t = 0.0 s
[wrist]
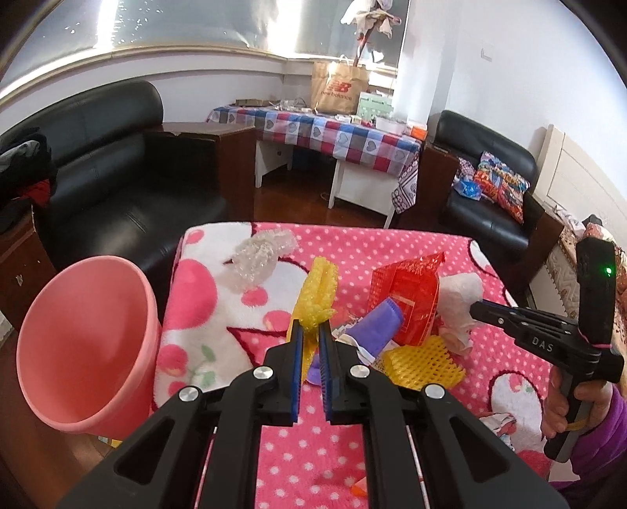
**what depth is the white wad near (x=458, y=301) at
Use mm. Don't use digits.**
two hundred four millimetres

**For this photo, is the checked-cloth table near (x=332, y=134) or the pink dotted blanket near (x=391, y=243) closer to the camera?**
the pink dotted blanket

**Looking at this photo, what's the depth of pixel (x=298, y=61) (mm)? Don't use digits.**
one thousand five hundred fourteen millimetres

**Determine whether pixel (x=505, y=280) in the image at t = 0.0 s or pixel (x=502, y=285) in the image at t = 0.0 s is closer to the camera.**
pixel (x=502, y=285) in the image at t = 0.0 s

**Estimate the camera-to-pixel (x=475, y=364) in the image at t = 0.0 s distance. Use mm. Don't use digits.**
two hundred thirty-one millimetres

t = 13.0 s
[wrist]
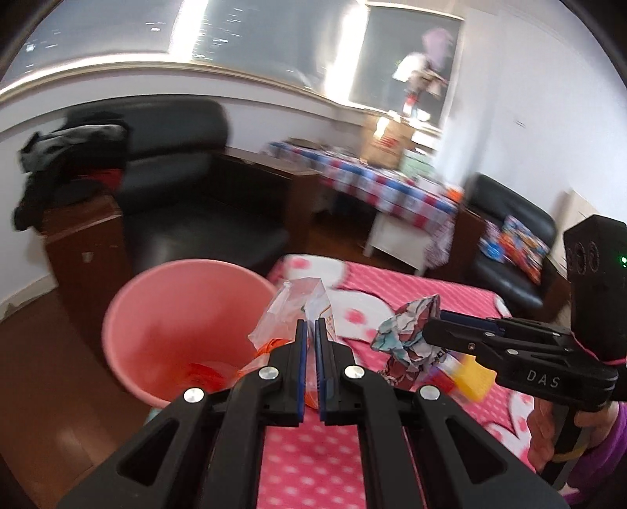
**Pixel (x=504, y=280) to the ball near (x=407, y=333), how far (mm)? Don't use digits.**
one thousand two hundred seventy-three millimetres

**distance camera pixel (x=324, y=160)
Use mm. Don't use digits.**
one thousand four hundred nine millimetres

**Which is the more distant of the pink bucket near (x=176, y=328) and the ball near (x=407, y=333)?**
the pink bucket

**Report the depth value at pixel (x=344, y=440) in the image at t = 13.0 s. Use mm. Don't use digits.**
one hundred ninety-two millimetres

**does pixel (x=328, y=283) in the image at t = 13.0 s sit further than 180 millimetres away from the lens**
yes

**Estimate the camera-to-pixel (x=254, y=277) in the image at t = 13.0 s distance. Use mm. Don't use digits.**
three hundred twenty-seven millimetres

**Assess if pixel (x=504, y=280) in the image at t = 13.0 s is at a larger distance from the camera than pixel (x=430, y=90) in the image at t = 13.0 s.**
no

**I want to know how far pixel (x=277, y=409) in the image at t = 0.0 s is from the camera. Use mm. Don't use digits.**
sixty-seven millimetres

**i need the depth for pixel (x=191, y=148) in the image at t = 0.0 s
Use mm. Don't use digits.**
six hundred fifty-two millimetres

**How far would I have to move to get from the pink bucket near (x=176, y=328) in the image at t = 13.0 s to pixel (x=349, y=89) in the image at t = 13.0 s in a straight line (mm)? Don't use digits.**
two thousand three hundred three millimetres

